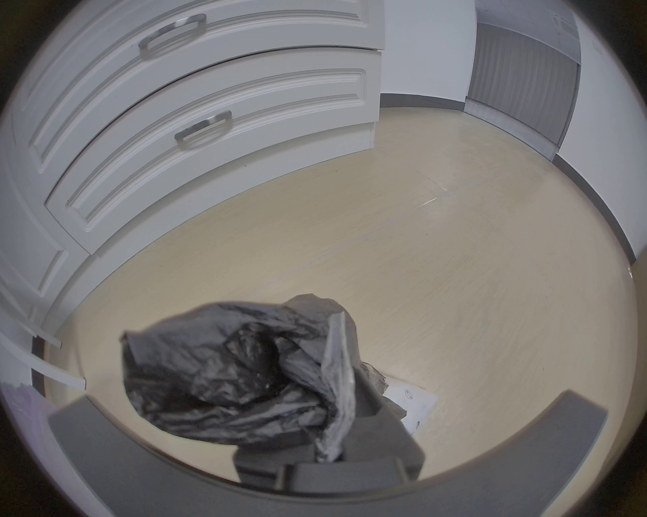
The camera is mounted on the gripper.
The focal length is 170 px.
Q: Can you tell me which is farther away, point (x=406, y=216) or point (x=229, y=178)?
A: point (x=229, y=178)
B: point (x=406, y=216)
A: A
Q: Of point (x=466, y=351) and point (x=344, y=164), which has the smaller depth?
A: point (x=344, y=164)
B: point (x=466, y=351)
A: B
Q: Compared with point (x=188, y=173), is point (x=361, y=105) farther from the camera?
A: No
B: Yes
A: B
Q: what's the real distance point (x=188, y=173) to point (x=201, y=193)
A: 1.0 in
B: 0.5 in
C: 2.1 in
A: C
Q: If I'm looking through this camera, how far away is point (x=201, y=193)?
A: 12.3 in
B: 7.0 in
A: A
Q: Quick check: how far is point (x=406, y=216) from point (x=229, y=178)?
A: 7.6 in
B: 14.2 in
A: B
